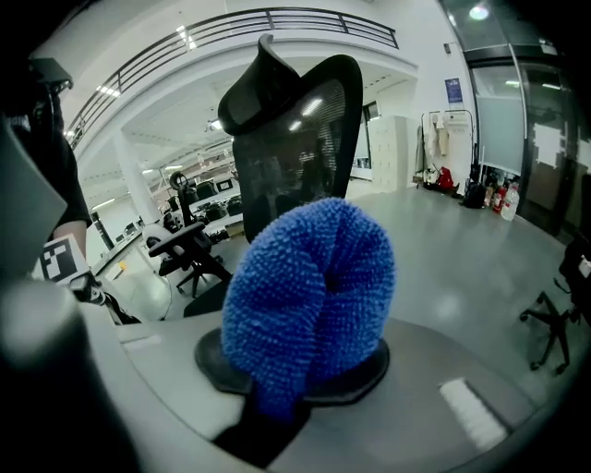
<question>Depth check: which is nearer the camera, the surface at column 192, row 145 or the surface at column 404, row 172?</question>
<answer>The surface at column 192, row 145, I think.</answer>
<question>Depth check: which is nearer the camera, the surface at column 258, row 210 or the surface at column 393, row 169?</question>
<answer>The surface at column 258, row 210, I think.</answer>
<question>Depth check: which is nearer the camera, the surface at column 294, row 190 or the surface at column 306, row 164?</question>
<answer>The surface at column 306, row 164, I think.</answer>
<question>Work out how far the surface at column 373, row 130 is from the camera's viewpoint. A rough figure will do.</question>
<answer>Depth: 2.8 m.</answer>
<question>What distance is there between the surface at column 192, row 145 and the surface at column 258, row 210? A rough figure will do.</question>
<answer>2.2 m or so.</answer>
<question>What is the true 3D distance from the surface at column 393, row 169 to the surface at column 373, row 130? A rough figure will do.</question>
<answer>The distance is about 1.2 m.</answer>
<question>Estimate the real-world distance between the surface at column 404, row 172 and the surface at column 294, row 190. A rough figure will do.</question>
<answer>Roughly 3.7 m.</answer>
